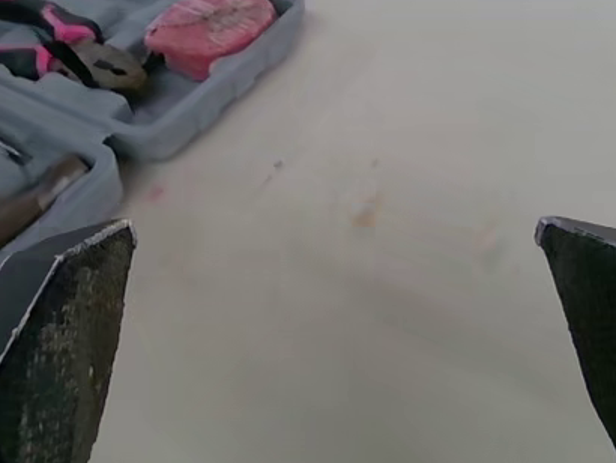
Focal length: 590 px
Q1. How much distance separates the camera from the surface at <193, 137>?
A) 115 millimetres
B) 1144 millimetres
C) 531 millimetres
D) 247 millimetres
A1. D

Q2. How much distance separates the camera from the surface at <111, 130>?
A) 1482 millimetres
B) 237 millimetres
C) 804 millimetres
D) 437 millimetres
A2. B

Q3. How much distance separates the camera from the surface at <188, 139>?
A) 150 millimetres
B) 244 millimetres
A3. B

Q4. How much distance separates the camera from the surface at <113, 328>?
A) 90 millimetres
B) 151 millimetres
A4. A

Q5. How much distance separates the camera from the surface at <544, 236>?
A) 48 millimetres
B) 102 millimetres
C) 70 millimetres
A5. B

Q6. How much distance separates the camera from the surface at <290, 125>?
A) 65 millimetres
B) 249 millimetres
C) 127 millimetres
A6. B

